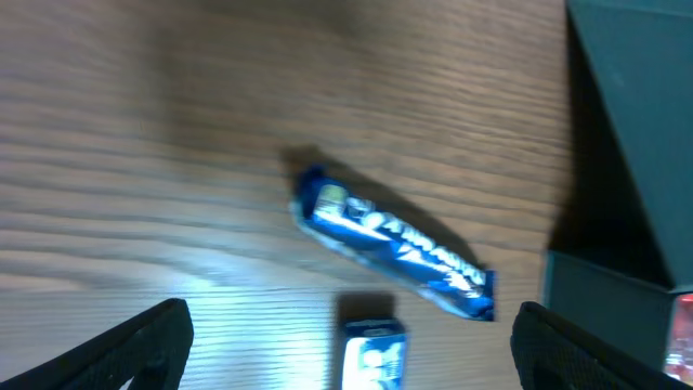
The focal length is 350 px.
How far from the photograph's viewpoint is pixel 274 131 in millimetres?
189

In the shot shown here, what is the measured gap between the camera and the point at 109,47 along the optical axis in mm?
164

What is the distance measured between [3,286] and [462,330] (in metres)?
0.259

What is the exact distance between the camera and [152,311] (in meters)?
0.082

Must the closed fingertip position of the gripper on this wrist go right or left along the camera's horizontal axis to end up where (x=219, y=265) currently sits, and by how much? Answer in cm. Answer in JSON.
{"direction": "left", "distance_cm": 7.0}

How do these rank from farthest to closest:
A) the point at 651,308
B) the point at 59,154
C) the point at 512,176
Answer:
the point at 512,176, the point at 651,308, the point at 59,154

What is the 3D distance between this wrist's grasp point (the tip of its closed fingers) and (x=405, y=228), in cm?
9.9

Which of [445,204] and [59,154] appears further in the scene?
[445,204]

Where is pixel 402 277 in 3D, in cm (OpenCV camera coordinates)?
(3.0, 4.7, 20.2)

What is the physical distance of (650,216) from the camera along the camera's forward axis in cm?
18.0

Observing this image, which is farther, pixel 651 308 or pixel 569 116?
pixel 569 116

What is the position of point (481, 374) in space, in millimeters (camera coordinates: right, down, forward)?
(95, 128, 250)

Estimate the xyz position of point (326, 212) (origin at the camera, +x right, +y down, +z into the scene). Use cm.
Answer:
(-1.1, 0.9, 17.3)

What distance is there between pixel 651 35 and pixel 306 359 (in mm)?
306

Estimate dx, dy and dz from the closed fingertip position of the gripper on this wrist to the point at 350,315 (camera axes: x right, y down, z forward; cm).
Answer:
(0.2, 4.0, 12.1)

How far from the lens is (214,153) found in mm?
182

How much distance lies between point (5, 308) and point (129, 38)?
142 mm

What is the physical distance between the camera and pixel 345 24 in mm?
191

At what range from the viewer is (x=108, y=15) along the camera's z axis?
0.531 feet

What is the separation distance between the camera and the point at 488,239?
235 millimetres

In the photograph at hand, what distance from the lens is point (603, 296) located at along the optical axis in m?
0.210

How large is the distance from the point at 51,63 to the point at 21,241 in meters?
0.085

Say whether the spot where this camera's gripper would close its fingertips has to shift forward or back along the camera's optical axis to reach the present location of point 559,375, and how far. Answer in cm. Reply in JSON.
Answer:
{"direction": "back", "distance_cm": 1.9}

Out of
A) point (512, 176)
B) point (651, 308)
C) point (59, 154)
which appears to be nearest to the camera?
point (59, 154)

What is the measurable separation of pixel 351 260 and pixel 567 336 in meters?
0.145

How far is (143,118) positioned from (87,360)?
5.51 inches
